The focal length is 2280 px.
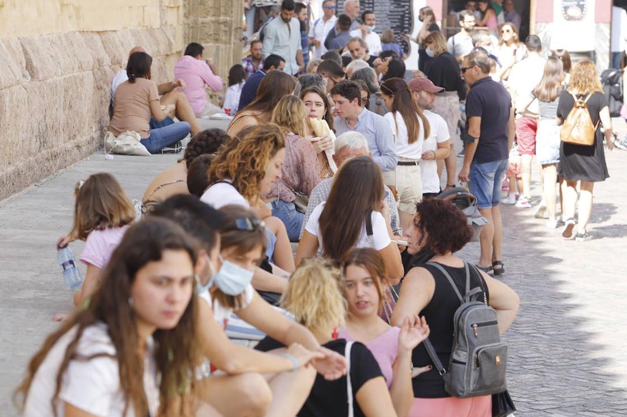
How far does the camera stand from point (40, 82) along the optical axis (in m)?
18.1

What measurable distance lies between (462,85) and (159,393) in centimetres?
2064

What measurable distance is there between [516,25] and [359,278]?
38824 mm

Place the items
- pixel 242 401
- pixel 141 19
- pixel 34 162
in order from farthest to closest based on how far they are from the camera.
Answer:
pixel 141 19 > pixel 34 162 > pixel 242 401

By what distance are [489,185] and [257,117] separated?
5060 mm

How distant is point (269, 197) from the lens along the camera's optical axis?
1364cm

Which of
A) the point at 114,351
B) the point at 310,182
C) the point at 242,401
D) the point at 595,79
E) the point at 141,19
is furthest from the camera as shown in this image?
the point at 141,19

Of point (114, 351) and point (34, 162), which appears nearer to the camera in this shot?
point (114, 351)

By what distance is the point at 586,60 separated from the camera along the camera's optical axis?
21.9m

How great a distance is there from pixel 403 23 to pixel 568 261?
25.7 m

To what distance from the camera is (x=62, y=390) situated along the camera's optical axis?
16.3 feet

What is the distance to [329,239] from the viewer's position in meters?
10.5

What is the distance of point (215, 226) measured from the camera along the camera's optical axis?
7375 mm

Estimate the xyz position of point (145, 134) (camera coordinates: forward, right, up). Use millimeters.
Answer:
(22328, -1645, 721)

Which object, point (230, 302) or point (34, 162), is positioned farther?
point (34, 162)

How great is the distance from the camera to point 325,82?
733 inches

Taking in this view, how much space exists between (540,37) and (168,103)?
21681 mm

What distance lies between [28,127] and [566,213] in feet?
22.6

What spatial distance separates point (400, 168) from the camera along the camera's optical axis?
684 inches

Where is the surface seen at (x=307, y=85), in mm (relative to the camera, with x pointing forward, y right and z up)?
(18052, -46, 975)

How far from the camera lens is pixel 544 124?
22.8 metres

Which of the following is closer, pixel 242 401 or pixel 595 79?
pixel 242 401

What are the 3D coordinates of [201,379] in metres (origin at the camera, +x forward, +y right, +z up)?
(6.25, -0.31, -0.47)
